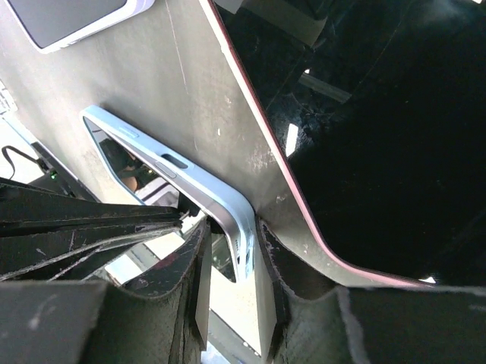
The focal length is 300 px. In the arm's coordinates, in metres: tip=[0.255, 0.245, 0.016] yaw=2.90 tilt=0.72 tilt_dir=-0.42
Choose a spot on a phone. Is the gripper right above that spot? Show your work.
Phone: pixel (53, 24)
Spot straight below the gripper: (235, 224)
Offset right in the picture: about -0.123 m
Offset up in the picture: about 0.071 m
Picture right, in the arm's axes = (cos(yaw), sin(yaw)) = (cos(2.90), sin(2.90)) = (-0.971, 0.239)
Picture up, in the arm's axes = (-sin(yaw), cos(yaw)) = (-0.239, -0.971)
Move = offset right * picture right + offset up * picture up = -0.123 * (-0.971, 0.239) + 0.071 * (-0.239, -0.971) = (0.102, -0.098) m
Goal = tip + move = (0.255, 0.245) + (0.102, -0.098) = (0.357, 0.147) m
Length of the move = sqrt(0.102^2 + (-0.098)^2) = 0.141 m
Lined up (within 0.02 m)? 0.141 >= 0.02, so no
